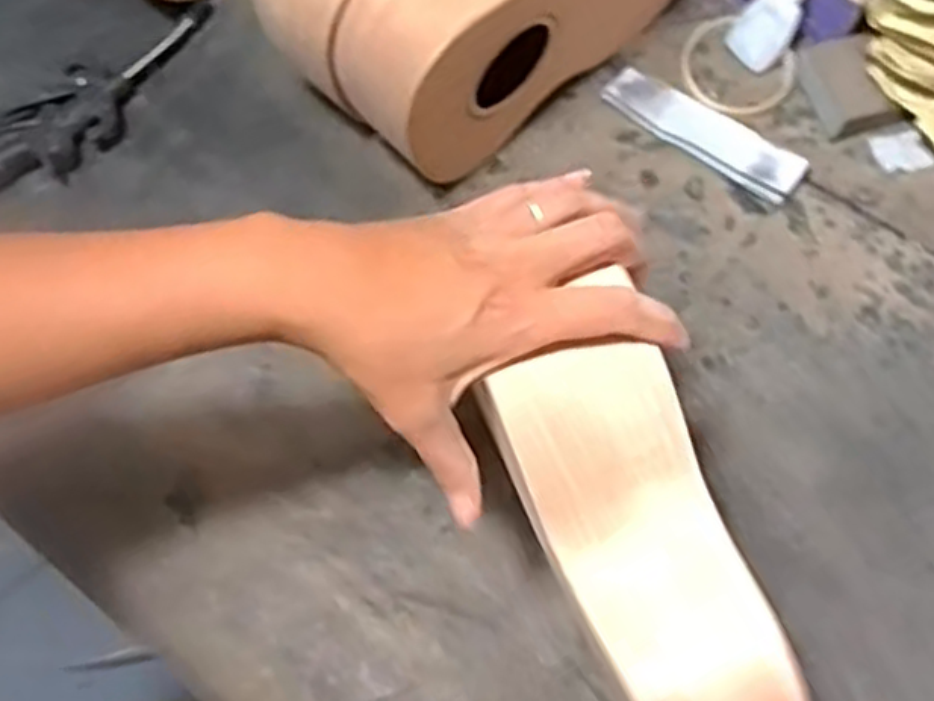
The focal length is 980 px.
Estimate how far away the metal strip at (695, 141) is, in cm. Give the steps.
Endpoints: (607, 82), (797, 188)
True size ~ 16.3 cm
Size in the image = sqrt((797 - 607)**2 + (188 - 82)**2) = 218 px
Depth = focal length * true size / size in the image = 980 * 16.3 / 218 = 73.3 cm
